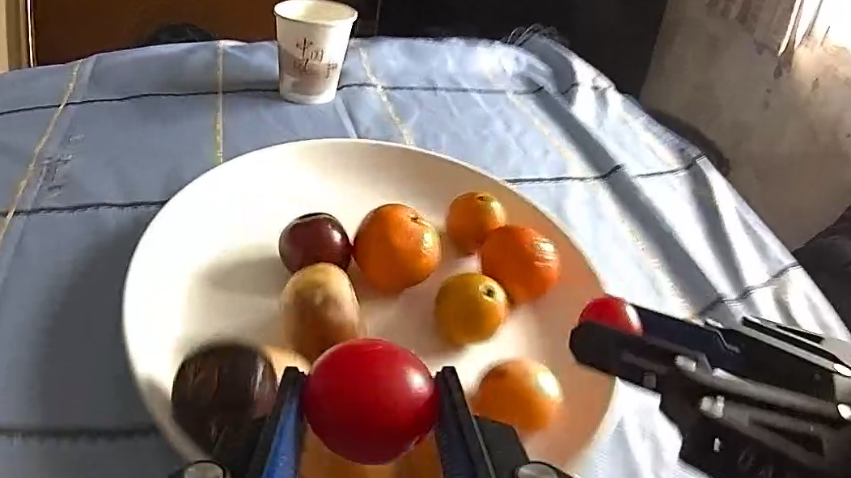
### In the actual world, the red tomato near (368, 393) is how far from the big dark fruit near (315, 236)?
Approximately 6.1 in.

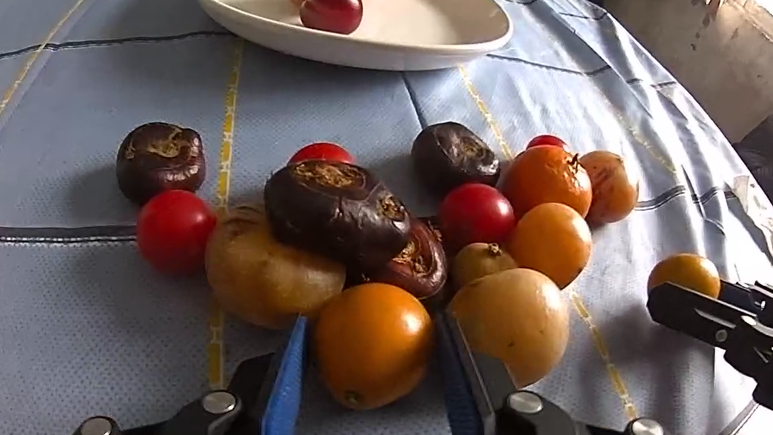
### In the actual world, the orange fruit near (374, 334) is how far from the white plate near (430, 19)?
Approximately 11.9 in.

